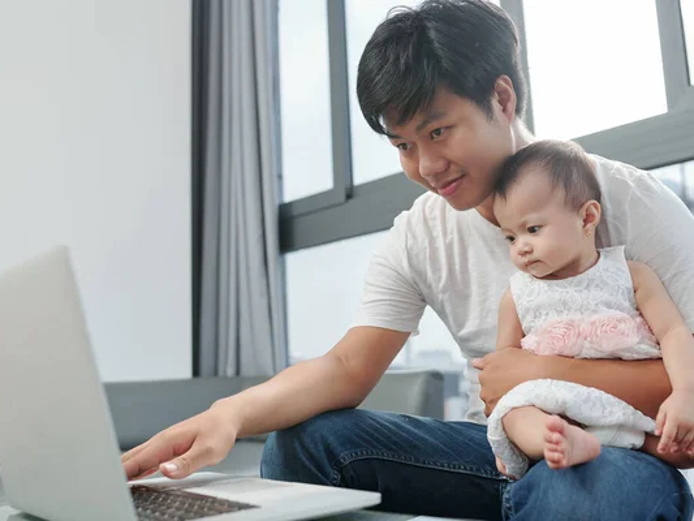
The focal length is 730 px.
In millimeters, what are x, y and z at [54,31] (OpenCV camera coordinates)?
(-1101, -859, 2751)

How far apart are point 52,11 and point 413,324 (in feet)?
7.06

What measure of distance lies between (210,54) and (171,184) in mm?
659

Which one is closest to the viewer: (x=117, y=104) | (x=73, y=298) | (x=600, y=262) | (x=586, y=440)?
(x=73, y=298)

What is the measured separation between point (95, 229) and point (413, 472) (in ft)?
6.62

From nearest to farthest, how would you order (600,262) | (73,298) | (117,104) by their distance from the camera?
(73,298)
(600,262)
(117,104)

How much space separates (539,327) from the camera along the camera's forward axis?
109 centimetres

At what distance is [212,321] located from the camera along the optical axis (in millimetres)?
3118

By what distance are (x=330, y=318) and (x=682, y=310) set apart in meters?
1.93

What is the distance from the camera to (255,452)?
2.18m

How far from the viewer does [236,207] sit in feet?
10.0

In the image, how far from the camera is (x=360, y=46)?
288 centimetres

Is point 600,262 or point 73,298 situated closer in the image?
point 73,298

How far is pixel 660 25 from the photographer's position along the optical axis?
1.87 meters

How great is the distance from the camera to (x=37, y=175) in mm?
2647

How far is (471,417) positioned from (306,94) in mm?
2129

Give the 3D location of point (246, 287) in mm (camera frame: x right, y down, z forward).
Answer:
(-404, 108, 2952)

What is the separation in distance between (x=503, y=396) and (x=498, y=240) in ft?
1.18

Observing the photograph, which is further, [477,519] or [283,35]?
[283,35]

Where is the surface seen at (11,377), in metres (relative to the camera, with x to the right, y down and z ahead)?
(-0.35, 0.12, 0.76)

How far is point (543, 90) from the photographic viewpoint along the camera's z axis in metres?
2.20

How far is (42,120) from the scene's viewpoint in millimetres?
2688
